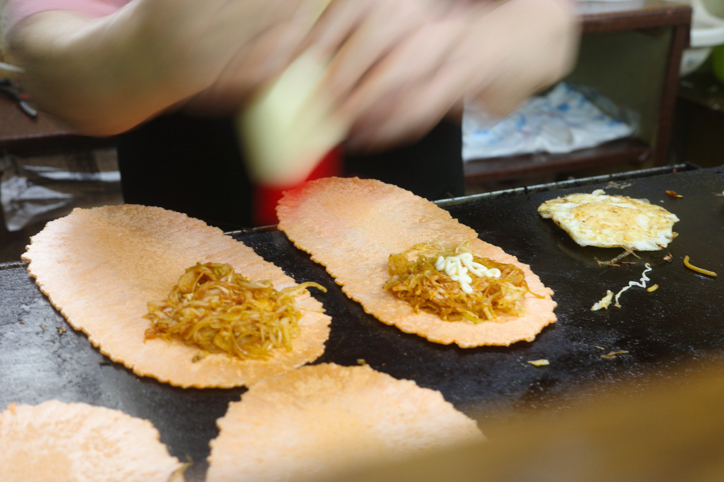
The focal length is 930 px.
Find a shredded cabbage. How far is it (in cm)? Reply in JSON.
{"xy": [227, 314], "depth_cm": 59.6}
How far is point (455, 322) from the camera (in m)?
0.62
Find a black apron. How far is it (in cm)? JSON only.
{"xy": [225, 183], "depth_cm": 74.8}
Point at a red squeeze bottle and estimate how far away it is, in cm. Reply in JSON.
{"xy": [276, 191], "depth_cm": 76.9}
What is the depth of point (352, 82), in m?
0.60
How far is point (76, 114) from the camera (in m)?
0.64
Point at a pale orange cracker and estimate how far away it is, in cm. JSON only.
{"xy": [146, 272], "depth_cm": 66.7}
